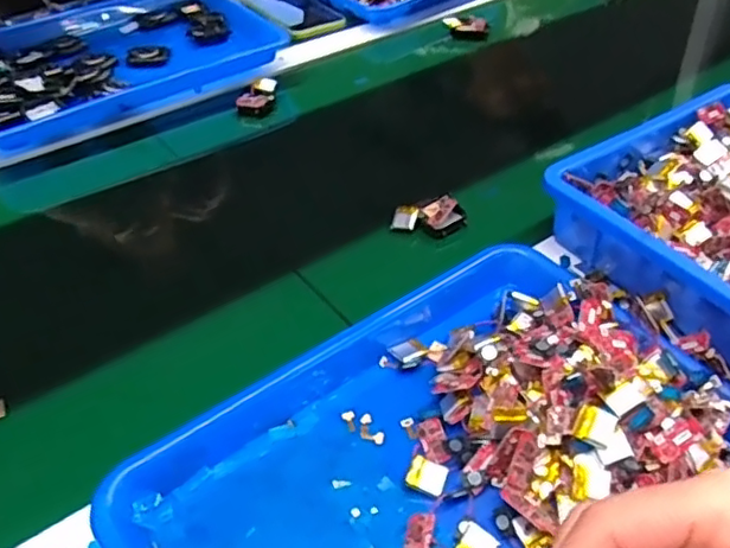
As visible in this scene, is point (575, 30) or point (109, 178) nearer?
point (109, 178)

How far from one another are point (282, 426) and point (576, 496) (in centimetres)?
17.5

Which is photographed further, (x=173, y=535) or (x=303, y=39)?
(x=303, y=39)

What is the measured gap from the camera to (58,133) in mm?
672

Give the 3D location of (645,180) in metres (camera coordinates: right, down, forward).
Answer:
(0.220, -0.073, 0.521)

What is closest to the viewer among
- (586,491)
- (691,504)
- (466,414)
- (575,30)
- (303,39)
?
(691,504)

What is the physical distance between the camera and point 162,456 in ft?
1.27

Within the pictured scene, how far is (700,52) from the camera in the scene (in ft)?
4.28

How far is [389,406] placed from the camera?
0.43 m

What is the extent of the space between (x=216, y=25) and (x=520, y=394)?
24.13 inches

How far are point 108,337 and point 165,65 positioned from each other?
1.818ft

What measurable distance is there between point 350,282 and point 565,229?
0.576 feet

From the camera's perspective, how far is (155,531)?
1.218 feet

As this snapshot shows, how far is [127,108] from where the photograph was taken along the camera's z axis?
2.262ft

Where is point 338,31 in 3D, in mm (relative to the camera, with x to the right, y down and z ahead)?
(-32, -295, 833)

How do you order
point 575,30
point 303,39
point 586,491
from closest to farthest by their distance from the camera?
point 586,491, point 303,39, point 575,30

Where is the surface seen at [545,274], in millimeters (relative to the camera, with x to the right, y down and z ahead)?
(128, 0, 475)

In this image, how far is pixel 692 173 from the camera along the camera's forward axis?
1.688ft

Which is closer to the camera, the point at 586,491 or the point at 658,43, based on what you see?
the point at 586,491

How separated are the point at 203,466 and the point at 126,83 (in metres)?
0.46

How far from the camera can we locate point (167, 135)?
67.5cm

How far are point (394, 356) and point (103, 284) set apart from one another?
2.667 feet

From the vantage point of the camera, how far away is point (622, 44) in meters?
1.29
